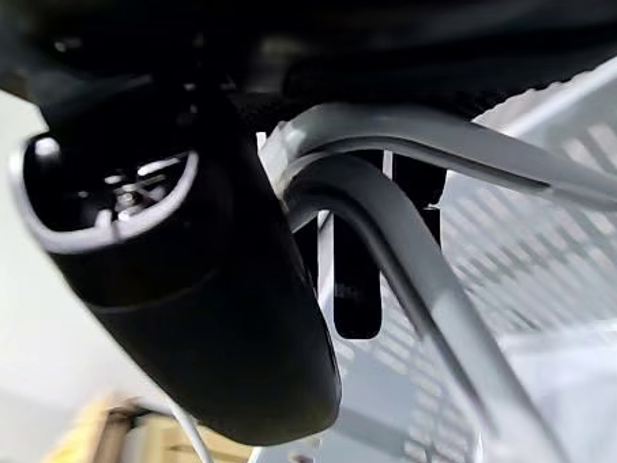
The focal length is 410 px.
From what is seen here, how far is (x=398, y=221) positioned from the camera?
0.088 meters

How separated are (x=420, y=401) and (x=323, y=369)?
273 mm

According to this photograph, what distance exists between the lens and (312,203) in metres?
0.092

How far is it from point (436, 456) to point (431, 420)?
37mm

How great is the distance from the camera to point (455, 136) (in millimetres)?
89

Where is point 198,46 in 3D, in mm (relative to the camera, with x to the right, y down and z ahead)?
(-14, -23, 53)

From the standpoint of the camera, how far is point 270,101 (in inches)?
2.57

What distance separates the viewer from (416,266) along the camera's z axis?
86mm

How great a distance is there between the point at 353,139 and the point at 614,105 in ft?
0.767

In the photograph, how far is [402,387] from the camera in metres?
0.311

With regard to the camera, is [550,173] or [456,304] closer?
[456,304]

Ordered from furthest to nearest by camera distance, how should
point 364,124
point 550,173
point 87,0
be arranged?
point 550,173
point 364,124
point 87,0

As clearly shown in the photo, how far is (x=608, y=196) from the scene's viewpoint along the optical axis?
5.61 inches

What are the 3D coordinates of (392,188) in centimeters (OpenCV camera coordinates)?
(1.9, -0.9, 9.0)

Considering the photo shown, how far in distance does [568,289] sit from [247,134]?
1.125 ft

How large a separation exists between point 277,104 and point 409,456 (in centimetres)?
32.4

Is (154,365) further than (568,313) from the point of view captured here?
No

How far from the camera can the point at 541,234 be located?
29.6 cm

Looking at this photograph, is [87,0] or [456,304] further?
[456,304]

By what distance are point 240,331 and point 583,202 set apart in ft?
0.432

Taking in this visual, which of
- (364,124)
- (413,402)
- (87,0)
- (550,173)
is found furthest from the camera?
(413,402)

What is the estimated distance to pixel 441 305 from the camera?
0.278 ft

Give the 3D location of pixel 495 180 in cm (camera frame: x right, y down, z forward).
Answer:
(4.9, -1.3, 10.7)
